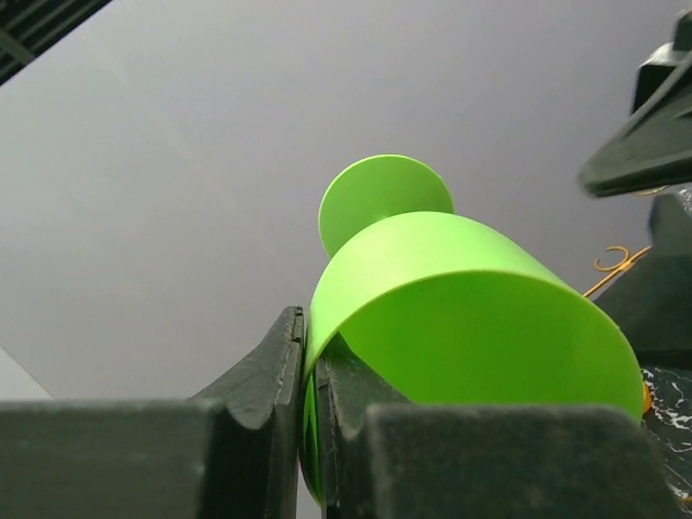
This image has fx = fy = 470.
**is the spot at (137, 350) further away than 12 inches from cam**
Yes.

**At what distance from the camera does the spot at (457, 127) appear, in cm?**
77.4 centimetres or so.

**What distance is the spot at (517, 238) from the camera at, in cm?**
Its depth is about 81.4 centimetres.

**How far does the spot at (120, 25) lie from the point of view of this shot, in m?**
Close to 0.640 metres.

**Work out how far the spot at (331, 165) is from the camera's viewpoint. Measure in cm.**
72.8 centimetres, roughly.

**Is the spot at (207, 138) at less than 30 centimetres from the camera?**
No.

